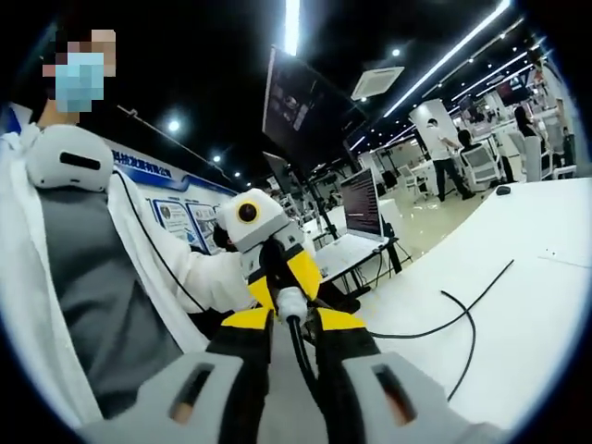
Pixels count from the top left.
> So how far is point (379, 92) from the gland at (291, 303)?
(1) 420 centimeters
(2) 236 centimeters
1
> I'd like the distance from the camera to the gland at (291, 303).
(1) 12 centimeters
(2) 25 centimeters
1
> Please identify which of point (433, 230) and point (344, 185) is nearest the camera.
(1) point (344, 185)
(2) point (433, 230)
1
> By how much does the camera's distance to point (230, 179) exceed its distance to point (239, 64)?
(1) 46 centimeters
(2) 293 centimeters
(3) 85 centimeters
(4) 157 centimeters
2
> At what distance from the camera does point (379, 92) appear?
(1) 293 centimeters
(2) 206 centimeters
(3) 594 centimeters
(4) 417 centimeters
1
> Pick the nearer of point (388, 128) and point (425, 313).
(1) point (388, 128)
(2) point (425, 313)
2
